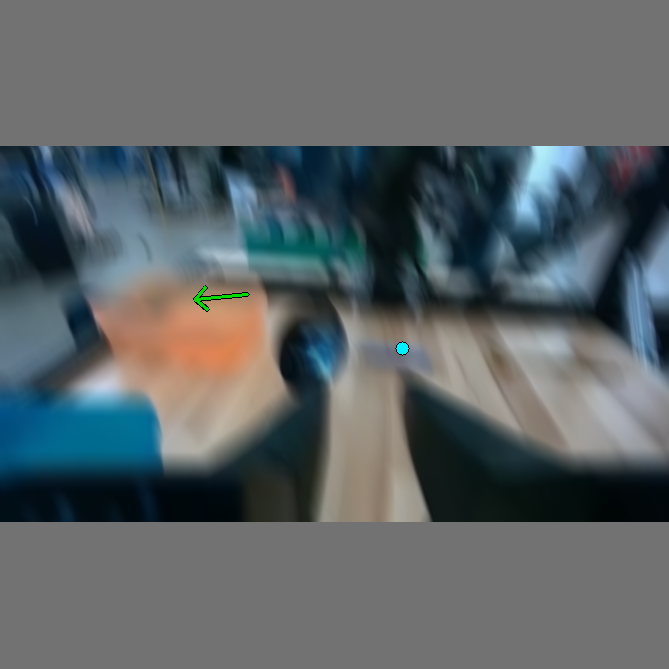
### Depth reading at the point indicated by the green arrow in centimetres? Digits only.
50.6

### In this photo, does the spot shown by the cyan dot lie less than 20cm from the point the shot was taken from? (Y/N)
N.

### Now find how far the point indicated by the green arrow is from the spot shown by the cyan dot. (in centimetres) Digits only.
31.3

